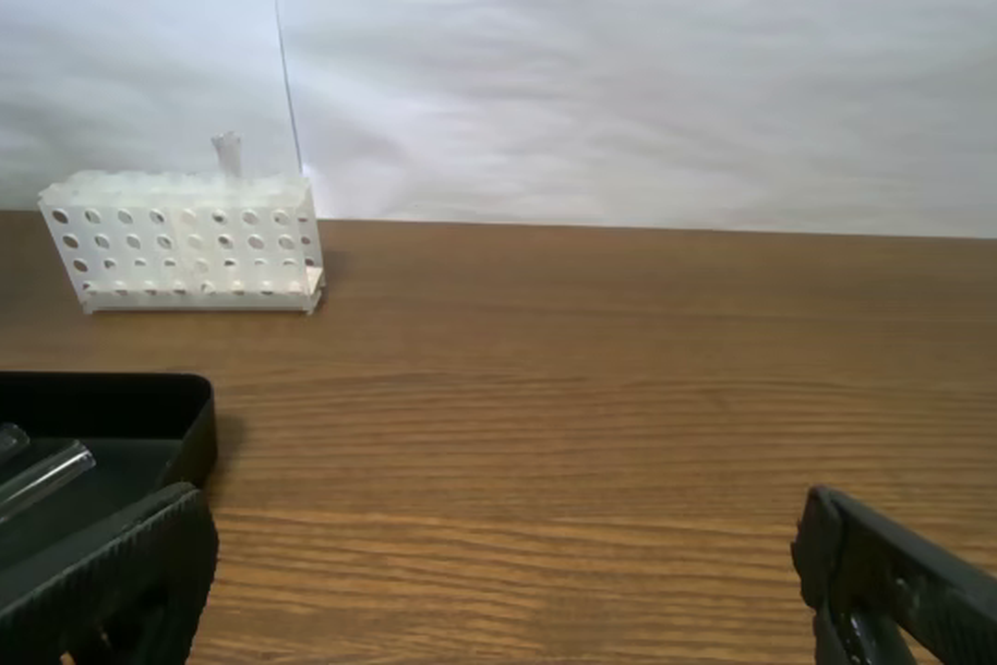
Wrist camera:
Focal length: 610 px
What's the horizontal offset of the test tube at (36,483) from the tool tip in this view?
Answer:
0.249 m to the left
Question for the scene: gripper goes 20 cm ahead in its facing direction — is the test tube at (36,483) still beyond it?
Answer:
No
